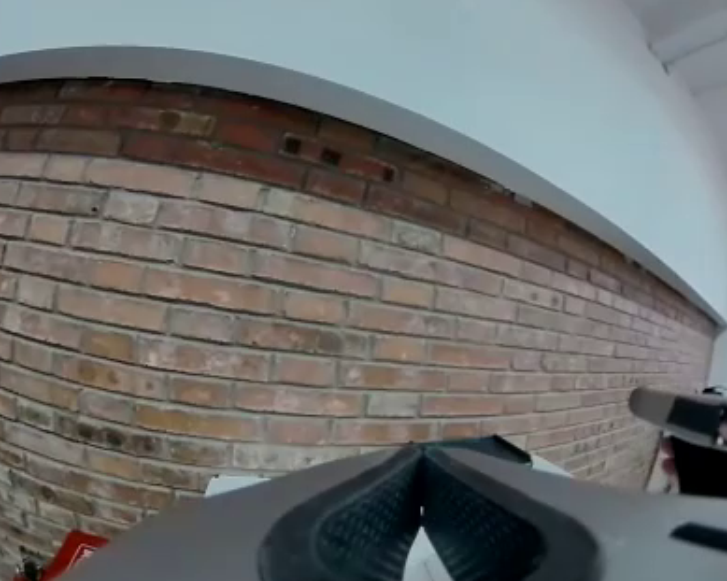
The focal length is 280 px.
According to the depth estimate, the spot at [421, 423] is 557 mm from the camera.
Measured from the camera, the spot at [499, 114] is 461 mm away.
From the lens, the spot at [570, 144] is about 516 mm away.
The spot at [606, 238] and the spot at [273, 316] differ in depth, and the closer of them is the spot at [273, 316].
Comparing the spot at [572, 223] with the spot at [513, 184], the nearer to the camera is the spot at [513, 184].
